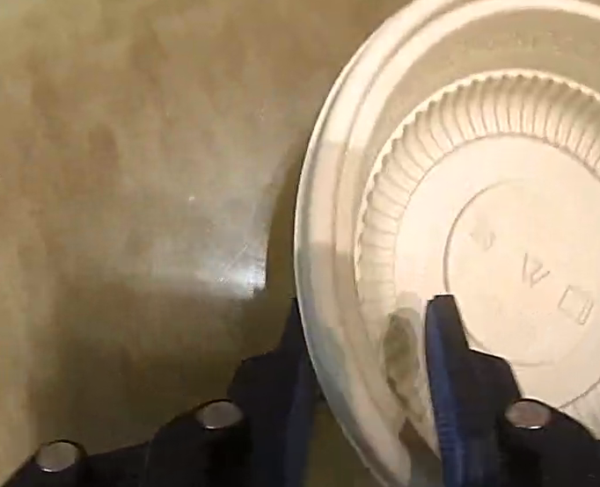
Depth reading at pixel column 59, row 362? I need it in mm. Answer: 158
checking depth order, pixel column 319, row 47 or pixel column 417, row 170 nearer the camera? Answer: pixel column 417, row 170
Please tell me whether pixel column 483, row 485 or pixel column 4, row 14 is farther from the camera. Answer: pixel column 4, row 14
Is pixel column 490, row 0 less than 50 mm away from where the picture was taken? Return a boolean. Answer: false
I'd like to know the distance between pixel column 319, row 47 and pixel column 116, row 340. I need it in mm. Answer: 121
Let me know the depth of pixel column 116, row 340. I need it in mm. Answer: 162
